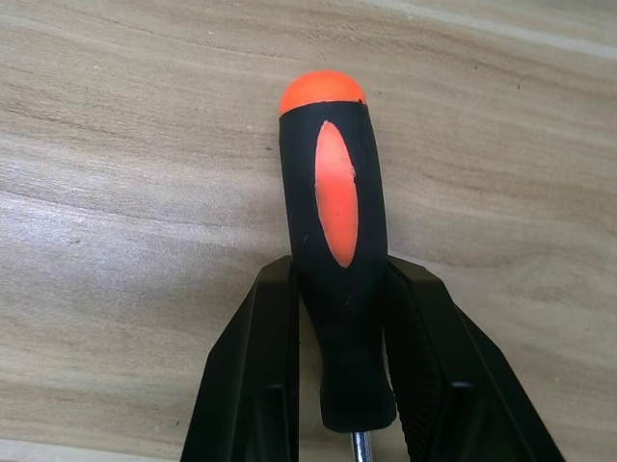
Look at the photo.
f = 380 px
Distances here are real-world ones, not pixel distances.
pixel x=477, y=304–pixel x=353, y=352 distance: 47 millimetres
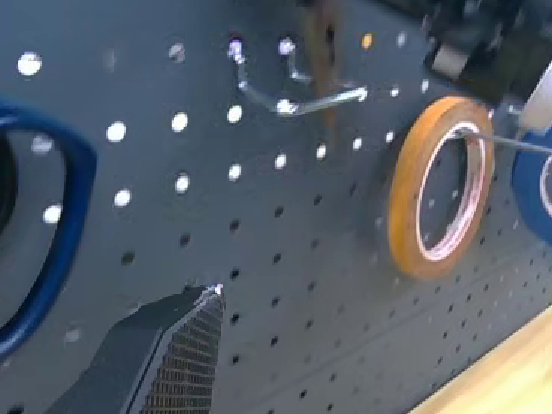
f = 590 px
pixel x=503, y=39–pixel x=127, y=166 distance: 125 millimetres
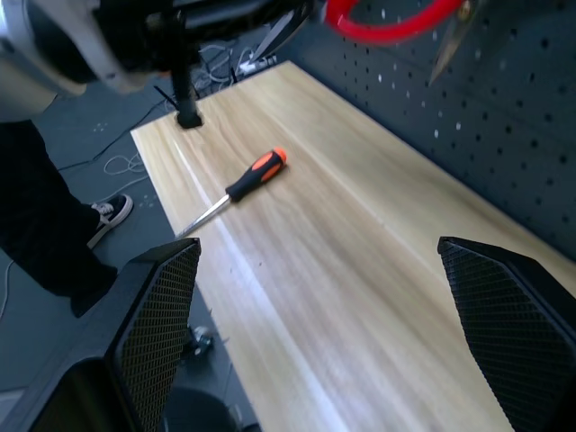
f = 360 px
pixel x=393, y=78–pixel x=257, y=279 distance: 270 millimetres
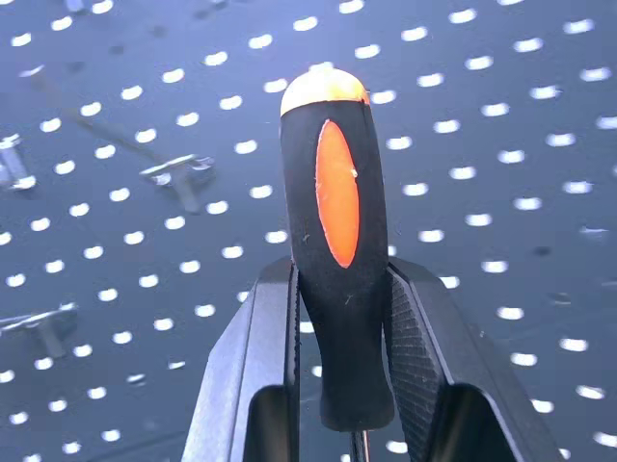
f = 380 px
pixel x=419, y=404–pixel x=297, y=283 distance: 34 millimetres
